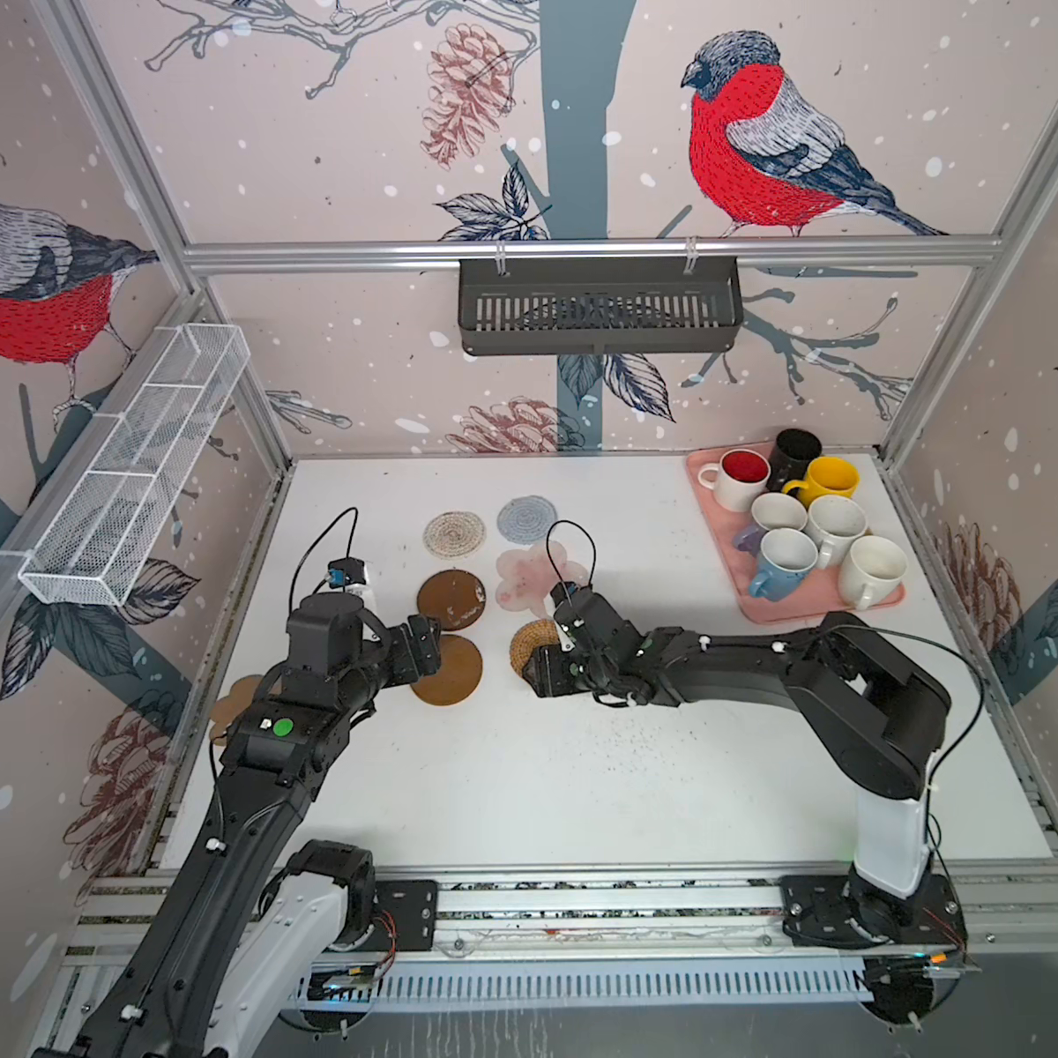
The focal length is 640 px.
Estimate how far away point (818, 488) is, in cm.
105.3
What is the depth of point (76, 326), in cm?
77.3
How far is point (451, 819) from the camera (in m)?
0.84
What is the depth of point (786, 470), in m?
1.10
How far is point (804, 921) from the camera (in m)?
0.74
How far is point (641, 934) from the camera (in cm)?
73.6
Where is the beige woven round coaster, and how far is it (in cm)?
(452, 532), 111.0 cm
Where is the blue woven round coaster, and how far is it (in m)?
(525, 518), 1.126 m
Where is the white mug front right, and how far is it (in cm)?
(872, 567), 96.3 cm
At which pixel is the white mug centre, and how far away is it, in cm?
(833, 520), 104.9 cm
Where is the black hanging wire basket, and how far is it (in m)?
(533, 306), 1.085 m
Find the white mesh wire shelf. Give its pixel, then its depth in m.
(87, 552), 0.707 m
